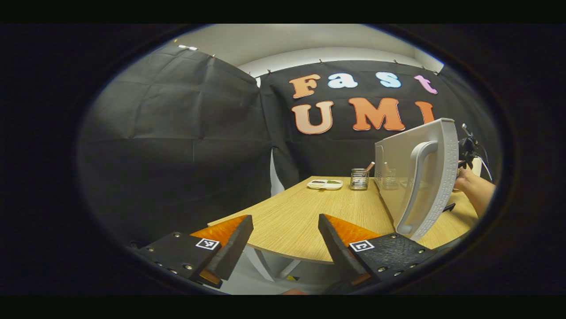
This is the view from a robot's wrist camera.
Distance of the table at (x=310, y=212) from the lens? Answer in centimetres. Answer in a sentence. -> The table at (x=310, y=212) is at a depth of 38.8 cm.
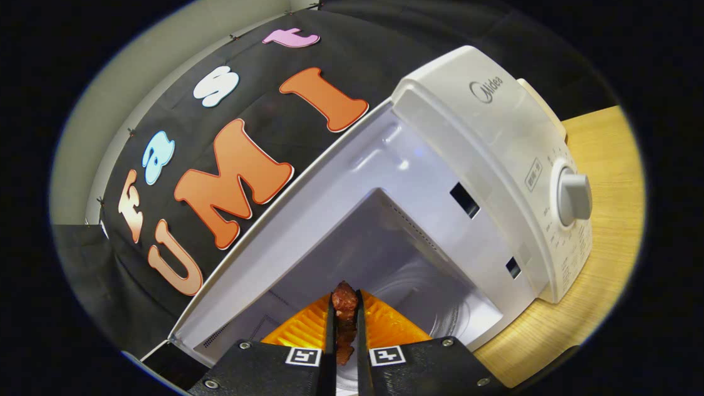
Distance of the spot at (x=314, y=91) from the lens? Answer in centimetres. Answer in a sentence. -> The spot at (x=314, y=91) is at a depth of 50.1 cm.
